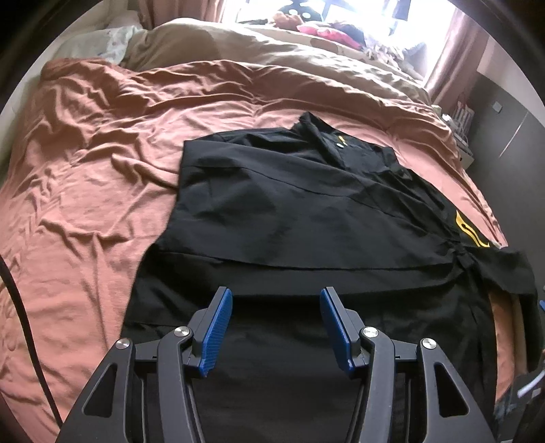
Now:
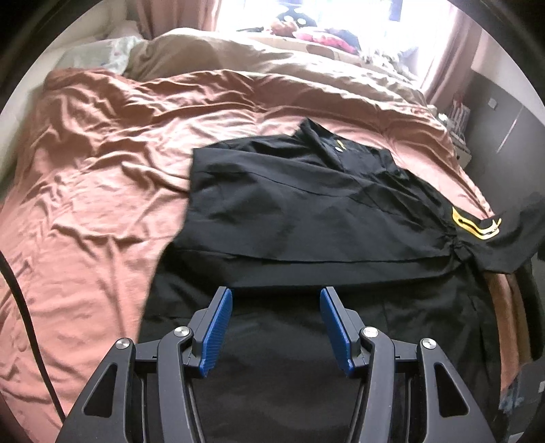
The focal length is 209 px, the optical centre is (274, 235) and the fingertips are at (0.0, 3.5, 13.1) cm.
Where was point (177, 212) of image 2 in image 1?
[165, 209]
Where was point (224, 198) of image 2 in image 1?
[214, 195]
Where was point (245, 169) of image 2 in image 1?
[238, 163]
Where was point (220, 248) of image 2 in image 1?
[207, 251]
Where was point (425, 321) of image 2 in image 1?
[426, 332]
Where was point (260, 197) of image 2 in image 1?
[253, 195]
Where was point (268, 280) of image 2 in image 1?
[259, 288]
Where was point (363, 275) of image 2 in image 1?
[363, 283]
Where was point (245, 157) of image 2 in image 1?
[239, 151]
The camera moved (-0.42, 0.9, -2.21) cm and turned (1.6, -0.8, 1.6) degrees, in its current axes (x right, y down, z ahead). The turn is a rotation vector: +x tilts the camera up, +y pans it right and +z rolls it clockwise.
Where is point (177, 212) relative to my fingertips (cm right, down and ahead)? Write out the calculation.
Match in image 1: (165, 209)
Lens distortion: too large to triangulate
Depth by eye ≈ 26.7 cm
Right of the camera ≈ -13.3 cm
Down from the camera ≈ -3.2 cm
Offset = (right, down, depth) - fingertips = (-13.3, -3.2, 26.7) - (0.0, 3.5, 13.1) = (-13.3, -6.7, 13.6) cm
Would the fingertips close on that exact spot? no
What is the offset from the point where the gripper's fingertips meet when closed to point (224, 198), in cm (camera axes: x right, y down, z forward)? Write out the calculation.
Match in image 1: (214, 195)
Lens distortion: small
With the camera's turn undone = (214, 195) rotated by (-1.6, 0.8, -1.6) degrees = (216, 203)
Disparity in x = 216 - 224 = -8 px, too small to triangulate
Depth by eye ≈ 26.4 cm
Right of the camera ≈ -6.5 cm
Down from the camera ≈ -4.8 cm
Offset = (right, down, depth) - fingertips = (-6.5, -4.8, 26.4) - (0.0, 3.5, 13.1) = (-6.5, -8.3, 13.3) cm
Would the fingertips close on that exact spot? no
